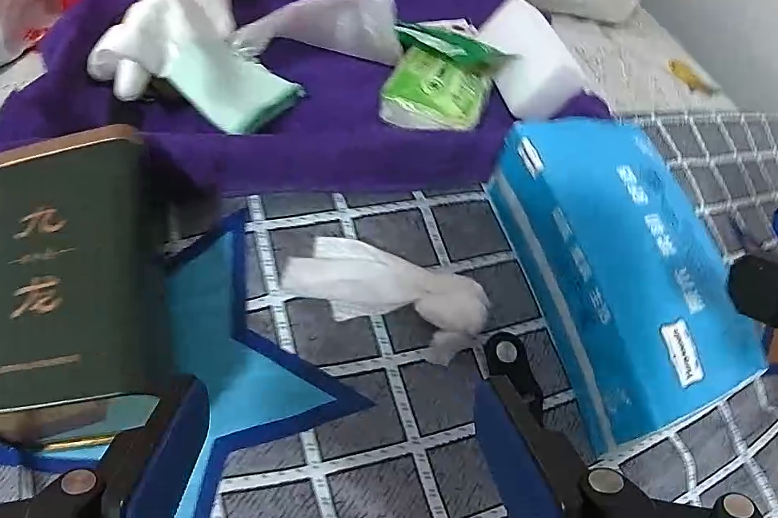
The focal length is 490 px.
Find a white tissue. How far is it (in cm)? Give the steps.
Position in the image: (365, 280)
Edges: (309, 258), (479, 332)
Apparent size = sqrt((479 - 309)^2 + (332 - 258)^2) = 185 px
Physical size: about 8.2 cm
Depth = focal length * physical size / apparent size = 490 * 8.2 / 185 = 21.7 cm
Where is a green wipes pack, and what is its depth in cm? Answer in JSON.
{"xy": [440, 82], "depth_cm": 27.0}
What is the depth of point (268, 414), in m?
0.20
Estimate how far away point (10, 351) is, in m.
0.14
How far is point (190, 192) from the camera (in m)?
0.24
